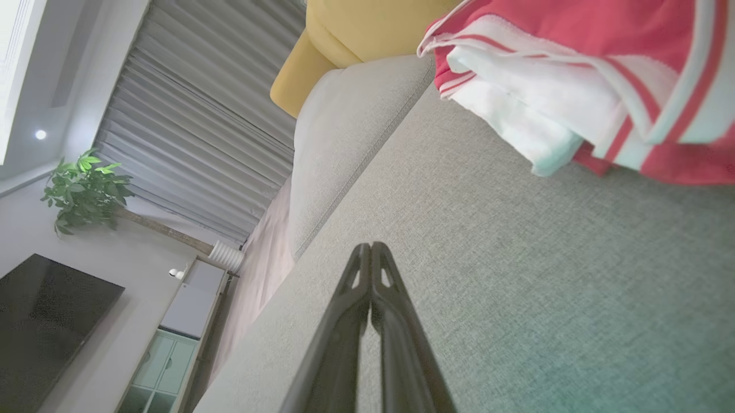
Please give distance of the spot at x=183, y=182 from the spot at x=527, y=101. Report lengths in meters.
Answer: 4.14 m or so.
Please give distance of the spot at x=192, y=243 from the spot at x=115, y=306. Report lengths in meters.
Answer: 1.04 m or so.
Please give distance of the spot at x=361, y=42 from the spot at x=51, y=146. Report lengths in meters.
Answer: 3.84 m or so.
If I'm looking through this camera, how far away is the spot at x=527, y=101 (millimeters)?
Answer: 138 mm, roughly.
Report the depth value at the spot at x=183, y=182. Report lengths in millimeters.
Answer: It's about 3489 mm away.
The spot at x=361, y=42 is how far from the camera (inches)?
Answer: 42 in.
